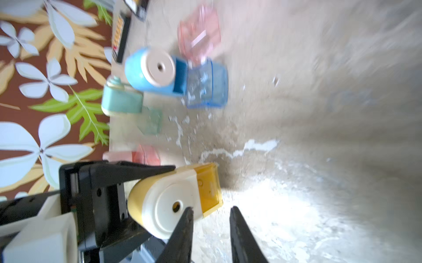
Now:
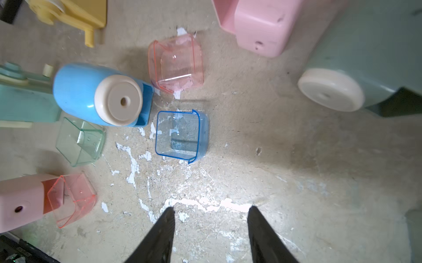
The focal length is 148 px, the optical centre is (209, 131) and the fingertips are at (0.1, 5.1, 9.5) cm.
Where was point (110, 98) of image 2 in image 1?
[149, 64]
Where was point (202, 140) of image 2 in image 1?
[223, 90]
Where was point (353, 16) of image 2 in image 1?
out of view
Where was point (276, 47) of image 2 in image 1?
out of view
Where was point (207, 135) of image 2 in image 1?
[226, 85]
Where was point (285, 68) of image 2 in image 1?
out of view
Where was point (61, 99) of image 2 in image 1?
[129, 77]
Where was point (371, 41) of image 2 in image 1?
out of view
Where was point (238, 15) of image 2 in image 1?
out of view
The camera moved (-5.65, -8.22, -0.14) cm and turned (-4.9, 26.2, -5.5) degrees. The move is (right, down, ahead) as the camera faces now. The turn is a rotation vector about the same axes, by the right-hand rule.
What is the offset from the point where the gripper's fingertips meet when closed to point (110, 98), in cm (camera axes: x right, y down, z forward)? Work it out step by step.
Same point in image 1: (149, 64)
Lens distortion: small
With the camera's turn undone = (149, 64) rotated by (4.9, -26.2, 5.5) degrees = (48, 5)
Shift in y = 5 - 98 = -93 px
Pixels from centre = 5 - 131 = -126 px
Depth = (focal length * move down - pixels from centre * move ahead) / shift = (148 * (-8.22) - (-126) * (-0.14)) / (-93) = (-1216.56 - 17.64) / (-93) = -1234.2 / (-93) = 13.3 cm
Right of the camera: about -8.9 cm
Down from the camera: about -2.8 cm
From the fingertips = (right, down, depth) - fingertips = (-8.9, -2.8, 13.3) - (0.1, 5.1, 9.5) = (-9.0, -7.9, 3.8) cm
Between the fingers? no
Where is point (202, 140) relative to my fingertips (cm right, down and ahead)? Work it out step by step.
Same point in image 1: (223, 90)
Lens distortion: small
With the camera's turn undone = (223, 90) rotated by (4.9, -26.2, 5.5) degrees = (157, 71)
Shift in y = 71 - 140 = -69 px
Pixels from centre = 71 - 131 = -60 px
Depth = (focal length * move down - pixels from centre * move ahead) / shift = (148 * (-8.22) - (-60) * (-0.14)) / (-69) = (-1216.56 - 8.4) / (-69) = -1224.96 / (-69) = 17.8 cm
Right of the camera = (x - centre x) * depth / focal length = (202 - 209) * 17.8 / 148 = -0.8 cm
Down from the camera = (y - centre y) * depth / focal length = (140 - 131) * 17.8 / 148 = 1.1 cm
From the fingertips = (right, down, depth) - fingertips = (-0.8, 1.1, 17.8) - (0.1, 5.1, 9.5) = (-0.9, -4.0, 8.3) cm
Between the fingers? no
